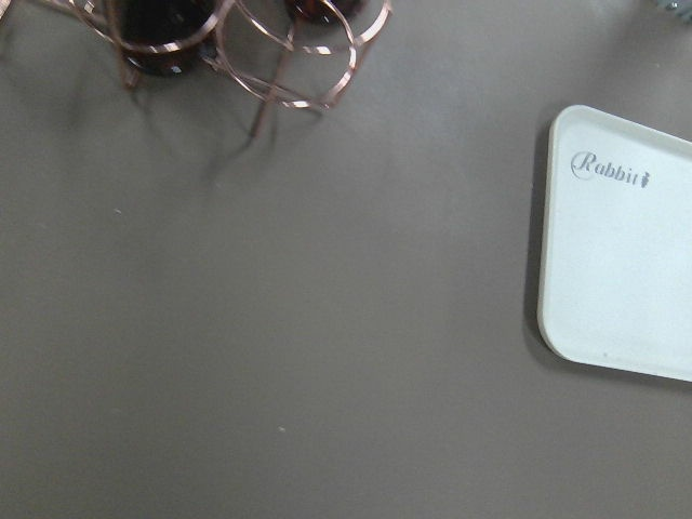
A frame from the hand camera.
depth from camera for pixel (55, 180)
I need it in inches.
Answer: I'd say 12.1 in.
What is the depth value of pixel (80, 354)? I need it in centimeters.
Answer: 29.6 cm.
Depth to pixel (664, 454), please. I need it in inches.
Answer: Around 16.3 in.
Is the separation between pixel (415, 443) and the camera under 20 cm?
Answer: No.
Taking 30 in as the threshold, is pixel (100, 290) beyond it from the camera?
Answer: No.
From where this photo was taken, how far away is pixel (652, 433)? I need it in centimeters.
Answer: 41.3 cm from the camera.
